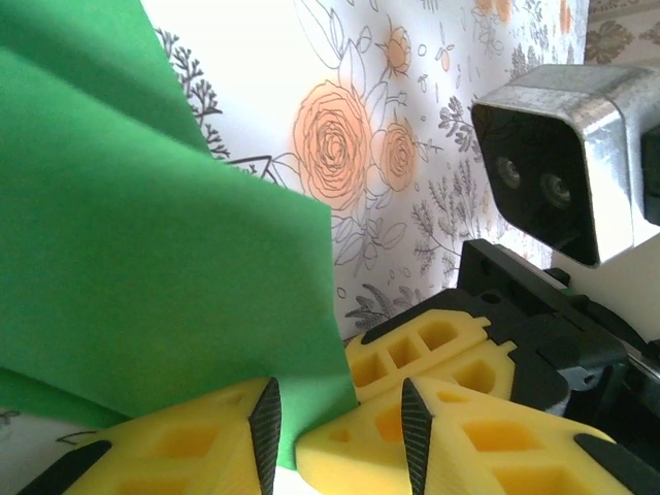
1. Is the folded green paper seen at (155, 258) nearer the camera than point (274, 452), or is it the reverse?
folded green paper seen at (155, 258)
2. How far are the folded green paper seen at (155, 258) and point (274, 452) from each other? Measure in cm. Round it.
5
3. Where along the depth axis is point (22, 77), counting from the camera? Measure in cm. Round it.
6
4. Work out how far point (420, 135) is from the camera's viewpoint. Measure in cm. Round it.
17
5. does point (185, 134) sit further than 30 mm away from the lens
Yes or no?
yes
